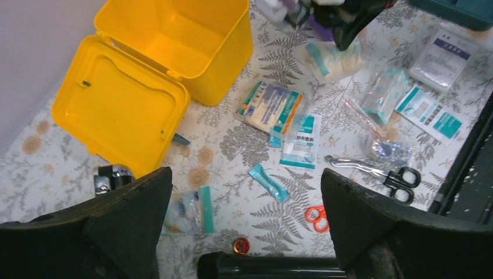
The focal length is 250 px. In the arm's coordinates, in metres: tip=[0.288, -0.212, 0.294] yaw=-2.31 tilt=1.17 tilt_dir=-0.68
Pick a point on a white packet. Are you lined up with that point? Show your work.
White packet: at (298, 157)
Spot straight below the gripper: (266, 201)
Offset right in the picture ≈ 0.056 m
Offset up in the picture ≈ 0.072 m
Picture right, in the arm's axes = (cos(yaw), sin(yaw)) = (cos(-2.31), sin(-2.31)) = (-0.674, -0.739)
Picture up, in the arm's axes = (-sin(yaw), cos(yaw)) = (0.739, -0.674)
Move = offset right × picture right + offset up × picture up = 0.056 × (-0.674, -0.739) + 0.072 × (0.739, -0.674) = (0.015, -0.090) m
Goal = tip + move = (0.288, -0.212) + (0.015, -0.090) = (0.303, -0.302) m
Length of the move = √(0.015² + (-0.090)²) = 0.091 m
Lined up (within 0.02 m)? 0.091 ≥ 0.02, so no
